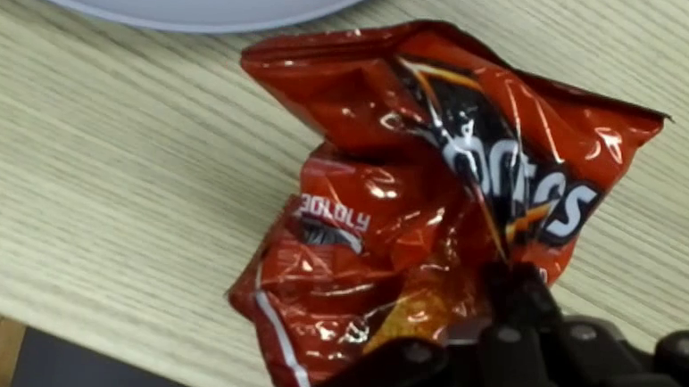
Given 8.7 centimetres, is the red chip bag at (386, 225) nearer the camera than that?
No.
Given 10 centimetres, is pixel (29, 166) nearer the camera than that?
No.
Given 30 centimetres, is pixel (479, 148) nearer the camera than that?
Yes.
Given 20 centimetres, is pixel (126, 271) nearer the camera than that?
No.
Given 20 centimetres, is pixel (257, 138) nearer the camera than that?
No.
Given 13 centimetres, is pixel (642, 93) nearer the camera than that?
No.
